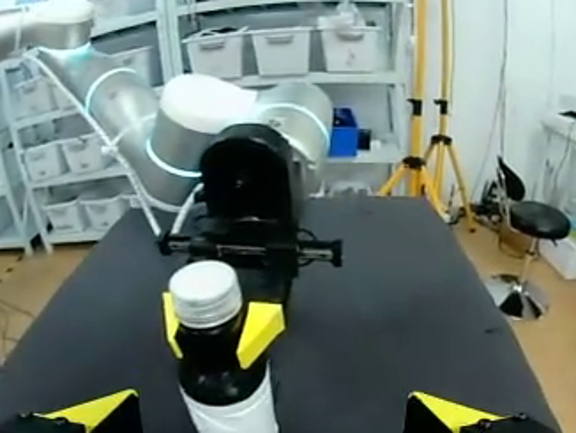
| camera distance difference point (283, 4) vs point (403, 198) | 42.1 inches |
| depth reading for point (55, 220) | 83.5 inches |
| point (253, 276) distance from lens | 10.3 inches |
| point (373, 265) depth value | 21.9 inches |
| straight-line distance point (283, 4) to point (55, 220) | 76.0 inches |
